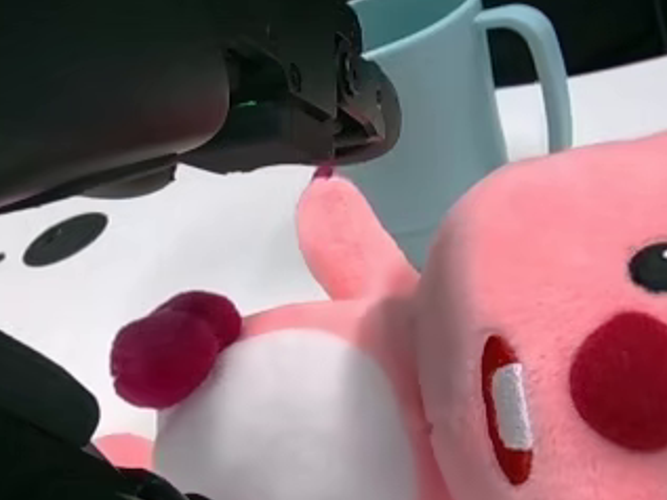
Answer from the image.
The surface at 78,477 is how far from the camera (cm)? 9.1 cm
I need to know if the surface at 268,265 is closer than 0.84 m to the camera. Yes
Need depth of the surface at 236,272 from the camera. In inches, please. 16.4 in
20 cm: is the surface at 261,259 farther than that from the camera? Yes
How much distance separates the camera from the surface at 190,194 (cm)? 52.3 cm
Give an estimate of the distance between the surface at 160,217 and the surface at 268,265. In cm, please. 12.5 cm
